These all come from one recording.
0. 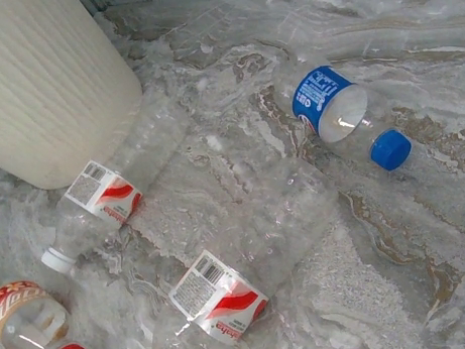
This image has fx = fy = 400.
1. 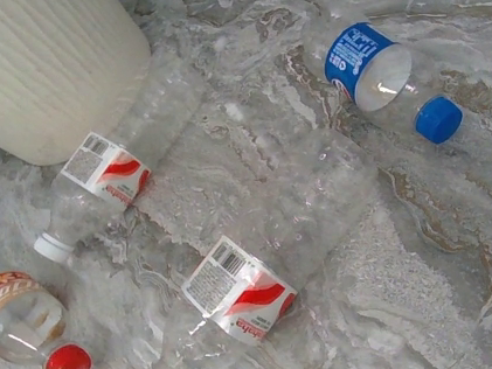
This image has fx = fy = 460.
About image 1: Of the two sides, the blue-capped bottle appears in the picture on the right.
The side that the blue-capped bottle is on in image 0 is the right.
